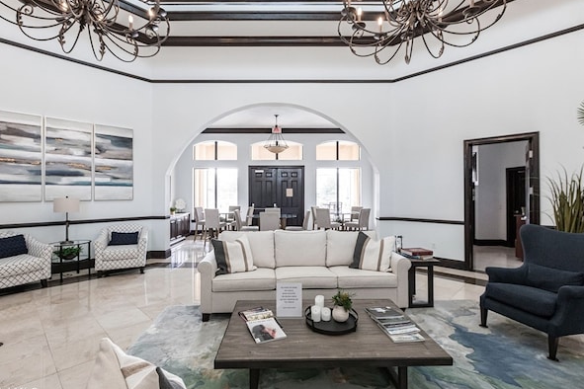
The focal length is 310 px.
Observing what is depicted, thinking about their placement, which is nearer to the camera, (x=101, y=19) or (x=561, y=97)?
(x=101, y=19)

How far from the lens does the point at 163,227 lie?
6286mm

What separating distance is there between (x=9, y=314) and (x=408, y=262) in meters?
4.67

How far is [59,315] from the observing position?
139 inches

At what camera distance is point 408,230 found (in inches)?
242

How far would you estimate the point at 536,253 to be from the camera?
11.0 ft

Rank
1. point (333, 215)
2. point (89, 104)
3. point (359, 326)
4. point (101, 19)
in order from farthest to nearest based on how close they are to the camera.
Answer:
point (333, 215), point (89, 104), point (101, 19), point (359, 326)

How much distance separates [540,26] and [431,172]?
2628 millimetres

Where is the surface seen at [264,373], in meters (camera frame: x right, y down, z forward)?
(-0.22, 1.39, 2.41)

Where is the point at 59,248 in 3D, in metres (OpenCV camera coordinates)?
(-3.69, 0.85, 4.83)

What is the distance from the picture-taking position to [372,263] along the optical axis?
3757 millimetres

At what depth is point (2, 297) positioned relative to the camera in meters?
4.06

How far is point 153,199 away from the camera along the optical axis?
6239mm

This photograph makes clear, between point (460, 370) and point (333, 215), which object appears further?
point (333, 215)

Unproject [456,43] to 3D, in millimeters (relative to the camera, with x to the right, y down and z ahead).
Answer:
(2786, -2565, 5294)

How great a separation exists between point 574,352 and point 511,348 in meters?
0.52

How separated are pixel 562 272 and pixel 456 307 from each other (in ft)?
3.81

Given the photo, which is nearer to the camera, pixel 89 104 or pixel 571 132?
pixel 571 132

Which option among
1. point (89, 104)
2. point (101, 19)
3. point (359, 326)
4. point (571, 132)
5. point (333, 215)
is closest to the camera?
point (359, 326)

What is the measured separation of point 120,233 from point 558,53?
24.3ft

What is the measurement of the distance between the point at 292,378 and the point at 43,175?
503 cm

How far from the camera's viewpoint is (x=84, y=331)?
316 centimetres

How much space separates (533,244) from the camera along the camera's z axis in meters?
3.40
